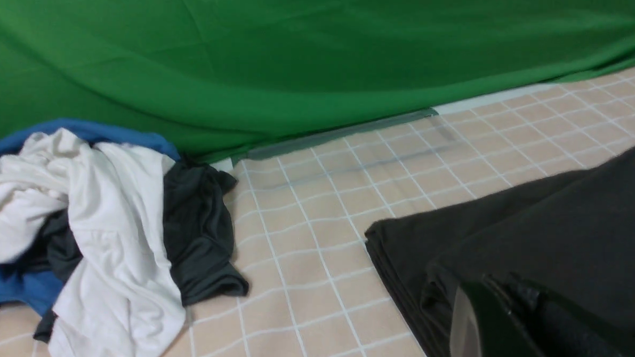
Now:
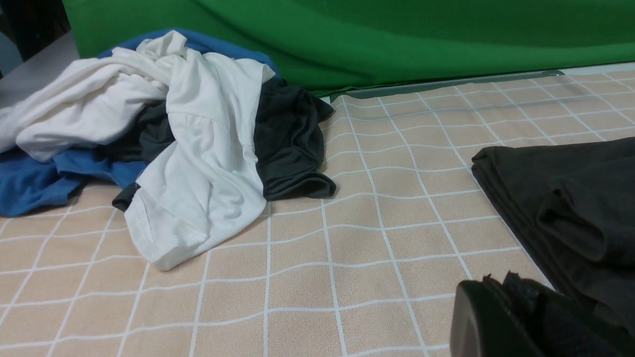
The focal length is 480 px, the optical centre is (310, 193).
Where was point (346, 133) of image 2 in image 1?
[252, 211]
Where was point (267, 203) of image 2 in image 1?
[187, 310]
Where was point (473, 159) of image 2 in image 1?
[365, 234]
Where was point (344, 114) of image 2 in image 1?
[247, 186]
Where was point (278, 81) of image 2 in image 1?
[178, 167]
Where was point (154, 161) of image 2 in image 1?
[67, 286]
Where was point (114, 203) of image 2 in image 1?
[35, 335]
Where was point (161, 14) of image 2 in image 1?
[43, 100]
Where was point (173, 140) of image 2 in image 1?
[82, 256]
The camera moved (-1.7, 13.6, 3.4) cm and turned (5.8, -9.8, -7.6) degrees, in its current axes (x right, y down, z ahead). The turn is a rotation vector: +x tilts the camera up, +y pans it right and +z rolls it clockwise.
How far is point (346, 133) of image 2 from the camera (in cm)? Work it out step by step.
In image 1: (252, 211)
Lens distortion: small
With the camera's turn undone = (252, 211) rotated by (-5.8, 9.8, 7.6) degrees = (329, 257)
Parallax in y = 257 - 133 = 124 px
Pixels from centre = 257 - 193 = 64 px
Depth = (focal length · move down - pixels from centre · move ahead) / parallax = (480 · 13.6 - 64 · 3.4) / 124 = (6528 - 217.6) / 124 = 6310.4 / 124 = 50.9 cm
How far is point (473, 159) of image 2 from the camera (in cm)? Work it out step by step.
In image 1: (365, 234)
Lens distortion: small
With the camera's turn undone = (365, 234) rotated by (-5.8, 9.8, 7.6) degrees = (442, 299)
Parallax in y = 299 - 159 = 140 px
Pixels from centre = 299 - 193 = 106 px
Depth = (focal length · move down - pixels from centre · move ahead) / parallax = (480 · 13.6 - 106 · 3.4) / 140 = (6528 - 360.4) / 140 = 6167.6 / 140 = 44.1 cm
